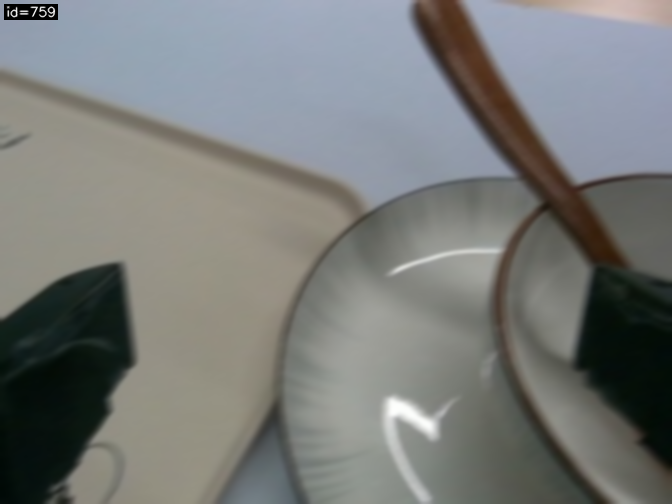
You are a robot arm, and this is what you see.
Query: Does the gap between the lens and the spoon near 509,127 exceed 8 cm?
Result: yes
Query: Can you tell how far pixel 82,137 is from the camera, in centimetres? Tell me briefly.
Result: Maybe 28.9 cm.
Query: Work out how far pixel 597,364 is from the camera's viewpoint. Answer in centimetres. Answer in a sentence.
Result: I'd estimate 8.5 cm.
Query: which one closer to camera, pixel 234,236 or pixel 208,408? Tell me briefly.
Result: Pixel 208,408.
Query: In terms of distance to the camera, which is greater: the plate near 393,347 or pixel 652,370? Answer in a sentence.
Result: The plate near 393,347 is farther.
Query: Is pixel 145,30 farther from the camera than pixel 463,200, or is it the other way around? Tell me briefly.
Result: Pixel 145,30.
